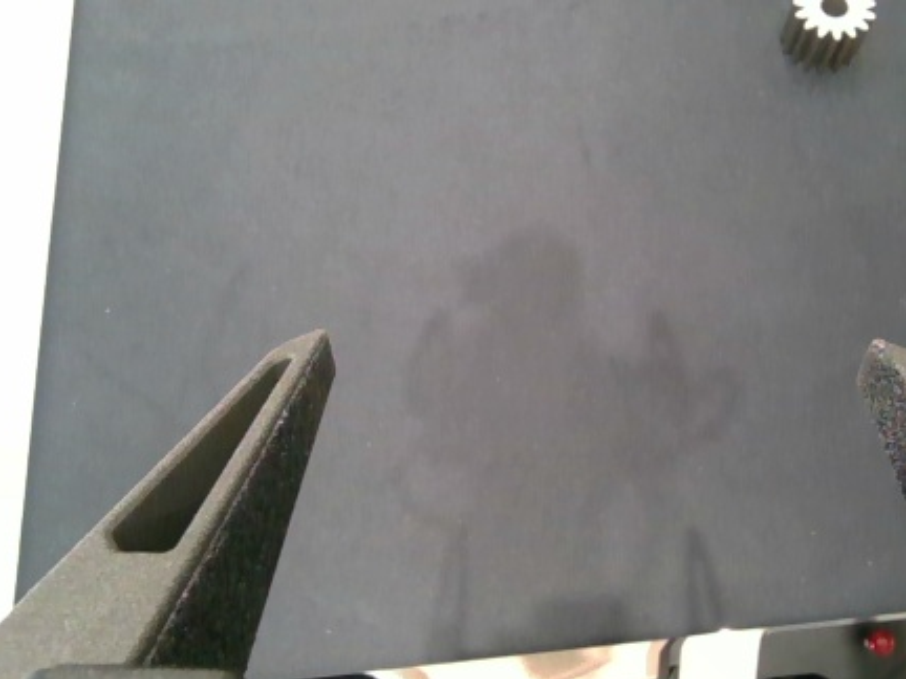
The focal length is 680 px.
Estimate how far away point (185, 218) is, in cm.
37.0
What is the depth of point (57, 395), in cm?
34.5
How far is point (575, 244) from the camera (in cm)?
35.8
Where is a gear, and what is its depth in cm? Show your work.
Pixel: (823, 38)
Edge pixels: (783, 34), (865, 34)
Size in pixels = 865 - 783 = 82 px
Real size ≈ 4.2 cm
Depth = focal length × real size / size in pixels = 680 × 4.2 / 82 = 34.8 cm
